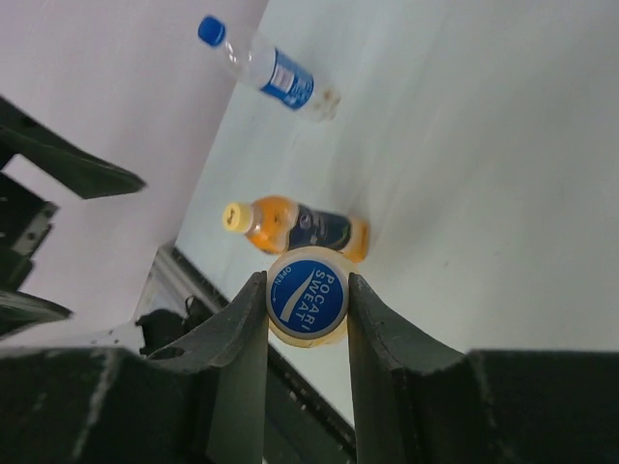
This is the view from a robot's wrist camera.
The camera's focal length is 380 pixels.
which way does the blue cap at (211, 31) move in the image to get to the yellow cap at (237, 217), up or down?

Down

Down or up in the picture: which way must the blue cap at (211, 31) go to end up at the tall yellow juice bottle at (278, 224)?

Down

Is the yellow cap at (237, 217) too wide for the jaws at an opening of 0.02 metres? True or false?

True

